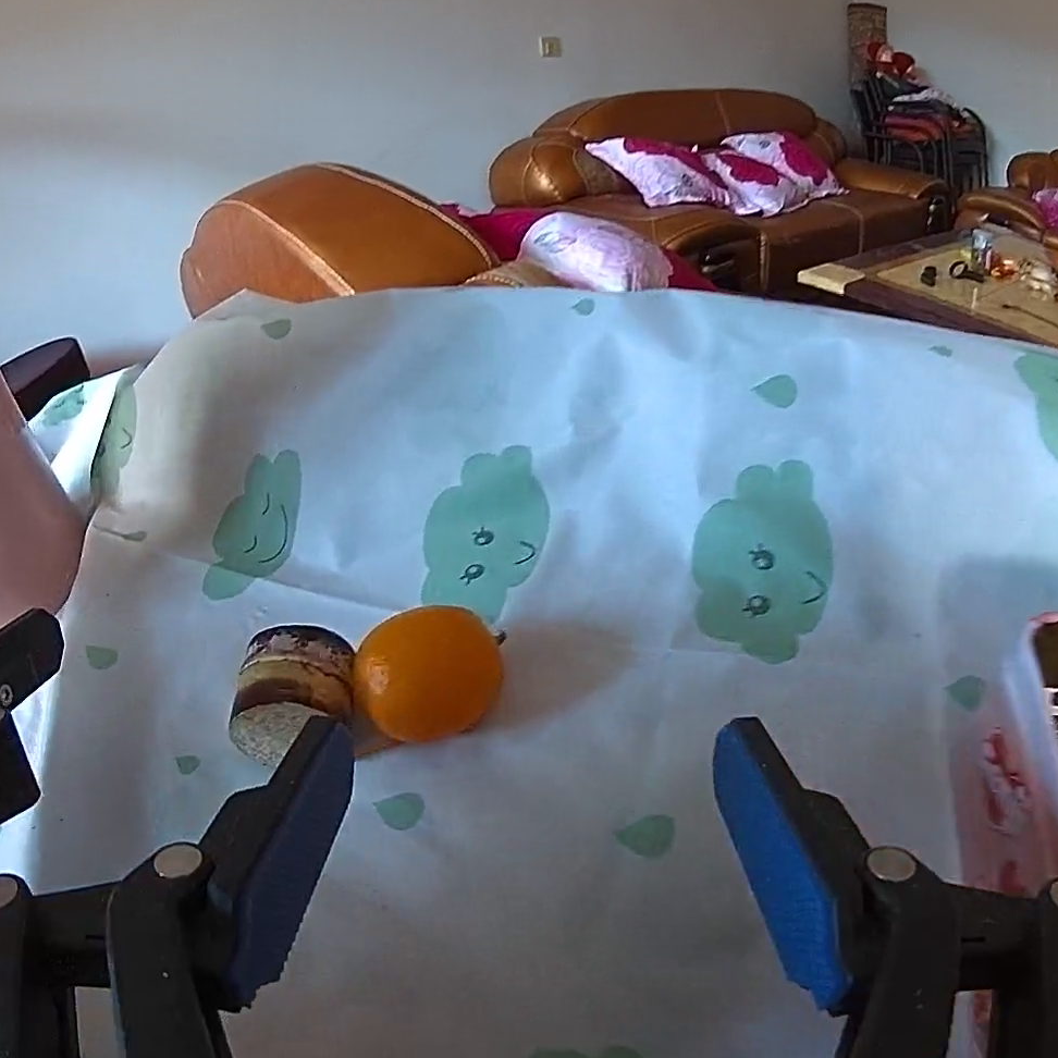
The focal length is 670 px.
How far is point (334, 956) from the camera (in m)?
0.13
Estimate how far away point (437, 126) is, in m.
2.06
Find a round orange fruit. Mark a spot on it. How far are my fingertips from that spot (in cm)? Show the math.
Where the fingertips would meet: at (534, 738), depth: about 12.9 cm
Round orange fruit: at (427, 671), depth: about 16.4 cm
Ahead = object depth - fingertip depth = 16.4 - 12.9 = 3.5 cm
Right of the fingertips: about -2.6 cm
Down from the fingertips: about -0.7 cm
Total distance = sqrt(ahead^2 + right^2 + down^2) = sqrt(3.5^2 + (-2.6)^2 + (-0.7)^2) = 4.4 cm
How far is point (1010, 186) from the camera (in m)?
2.44
